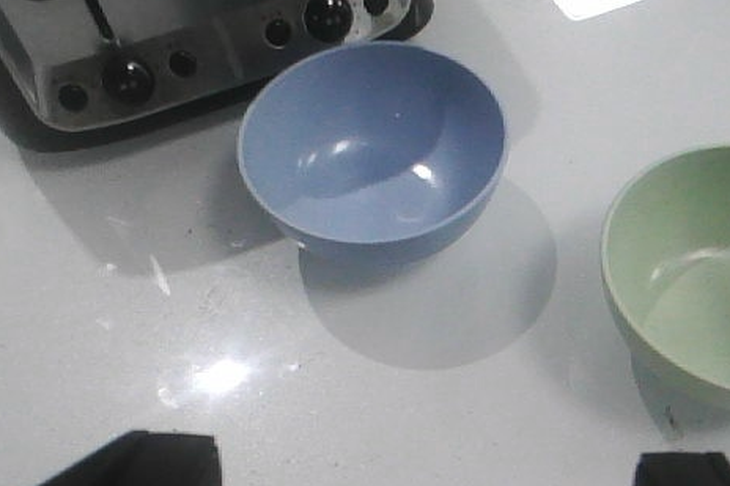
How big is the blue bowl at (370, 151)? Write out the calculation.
Real span ~ 13.0 cm
Opposite edges: (238, 152), (504, 152)
Span in pixels = 504 - 238 = 266 px
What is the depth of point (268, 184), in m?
0.398
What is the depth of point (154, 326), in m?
0.395
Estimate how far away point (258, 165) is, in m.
0.392
